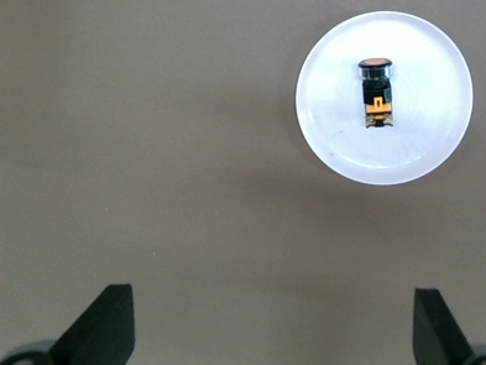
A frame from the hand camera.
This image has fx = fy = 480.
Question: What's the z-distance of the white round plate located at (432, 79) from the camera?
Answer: Its depth is about 0.509 m.

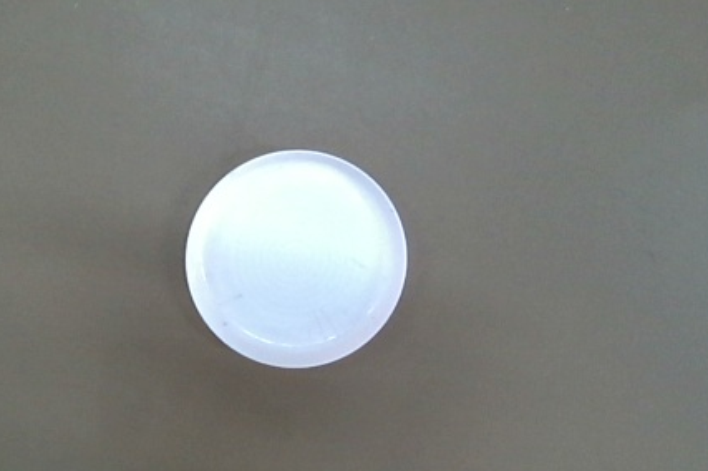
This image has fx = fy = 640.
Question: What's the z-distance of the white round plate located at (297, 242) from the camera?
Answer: Its depth is about 0.547 m.

